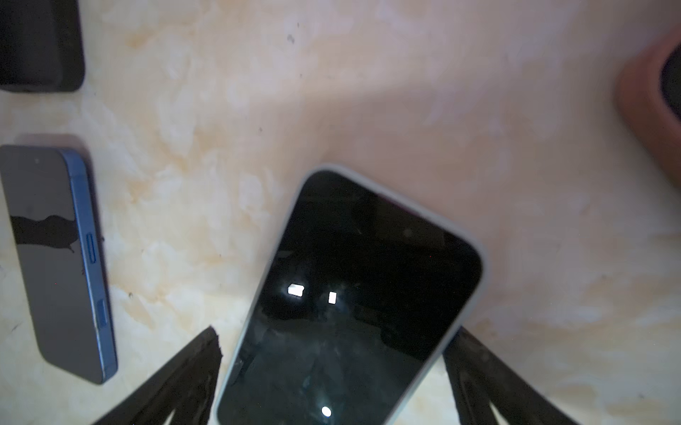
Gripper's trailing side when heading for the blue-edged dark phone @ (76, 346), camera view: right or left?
right
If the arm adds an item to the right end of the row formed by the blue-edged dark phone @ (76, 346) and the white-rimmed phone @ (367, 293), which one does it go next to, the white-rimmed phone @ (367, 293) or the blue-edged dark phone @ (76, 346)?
the white-rimmed phone
